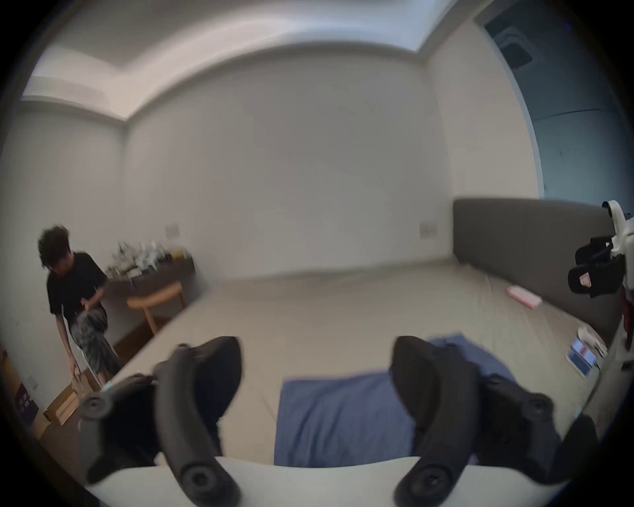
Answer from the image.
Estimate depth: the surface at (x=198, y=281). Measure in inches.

Estimated at 57.5 in.

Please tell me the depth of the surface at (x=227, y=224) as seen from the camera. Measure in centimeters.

It's about 135.0 cm away.

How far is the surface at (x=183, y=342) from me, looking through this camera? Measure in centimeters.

It's 65.2 cm away.

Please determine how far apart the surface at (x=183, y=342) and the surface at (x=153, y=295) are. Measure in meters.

That's roughly 0.549 m.

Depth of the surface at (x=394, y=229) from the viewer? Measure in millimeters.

Its depth is about 1355 mm.

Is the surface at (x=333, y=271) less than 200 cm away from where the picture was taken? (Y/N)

Y

